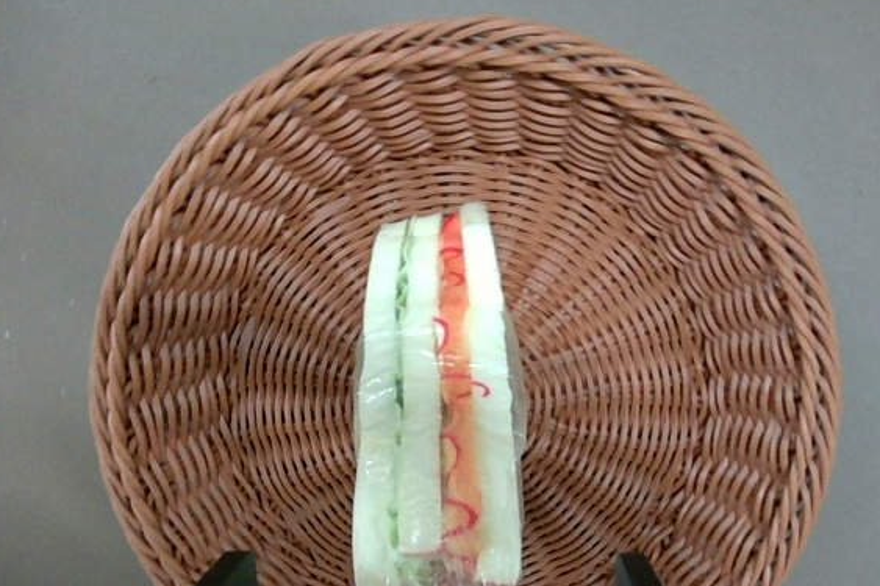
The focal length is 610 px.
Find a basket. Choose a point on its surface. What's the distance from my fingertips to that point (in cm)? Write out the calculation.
Where the fingertips would meet: pixel (440, 563), depth ≈ 16.3 cm
Basket: pixel (685, 267), depth ≈ 26.1 cm
Forward = object depth − fingertip depth = 26.1 − 16.3 = 9.8 cm
Right of the fingertips ≈ 9.8 cm
Down from the fingertips ≈ -9.6 cm
Total distance = √(forward² + right² + down²) = √(9.8² + 9.8² + (-9.6)²) = 16.9 cm
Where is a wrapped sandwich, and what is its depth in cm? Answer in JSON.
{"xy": [438, 432], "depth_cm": 18.4}
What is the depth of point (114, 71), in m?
0.266
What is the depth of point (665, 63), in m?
0.264
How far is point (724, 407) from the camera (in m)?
0.267
